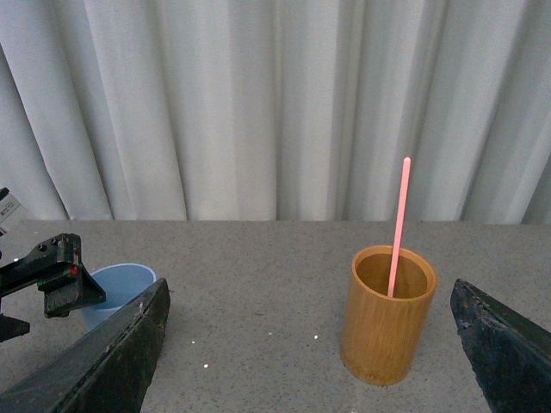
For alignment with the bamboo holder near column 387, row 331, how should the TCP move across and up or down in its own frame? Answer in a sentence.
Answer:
To point right at the bamboo holder, I need to shift 3.9 inches right and 7.6 inches down.
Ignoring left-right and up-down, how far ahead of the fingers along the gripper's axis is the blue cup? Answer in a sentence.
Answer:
The fingertips would come level with the blue cup after a forward move of 8.2 inches.
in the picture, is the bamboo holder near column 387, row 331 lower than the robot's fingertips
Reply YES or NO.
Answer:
YES.
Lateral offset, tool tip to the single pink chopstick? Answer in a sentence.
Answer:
The lateral offset of the single pink chopstick from the gripper fingertips is 4.7 inches right.
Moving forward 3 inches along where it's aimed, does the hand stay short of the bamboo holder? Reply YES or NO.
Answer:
YES.
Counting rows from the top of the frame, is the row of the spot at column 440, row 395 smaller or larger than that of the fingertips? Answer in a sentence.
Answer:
The row number is larger for the spot at column 440, row 395.
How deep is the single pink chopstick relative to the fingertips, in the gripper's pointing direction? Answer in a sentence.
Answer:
Along the gripper's pointing direction, the single pink chopstick lies ahead of the fingertips by 8.9 inches.
